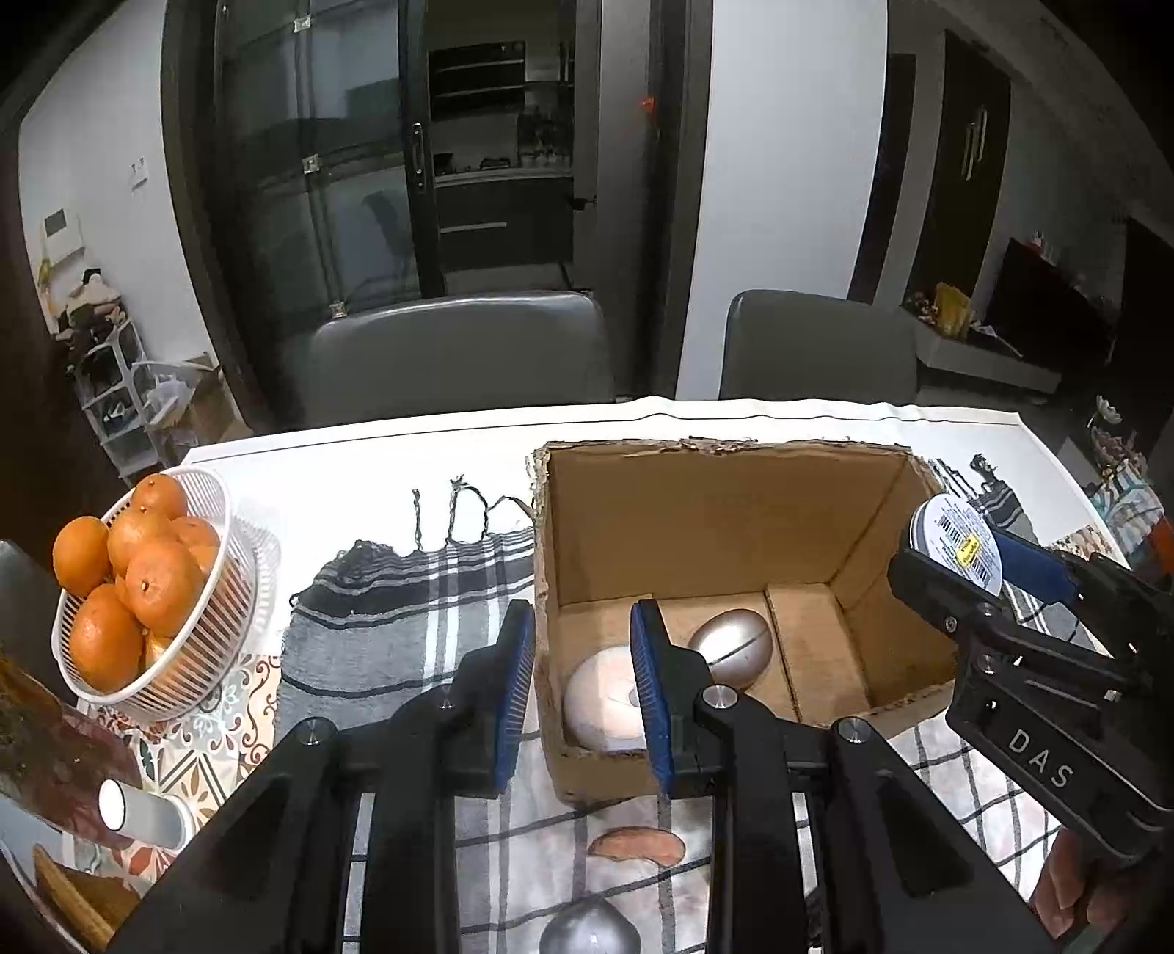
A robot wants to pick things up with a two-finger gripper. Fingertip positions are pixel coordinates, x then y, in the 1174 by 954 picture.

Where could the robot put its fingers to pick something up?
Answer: [[621, 885], [655, 803]]

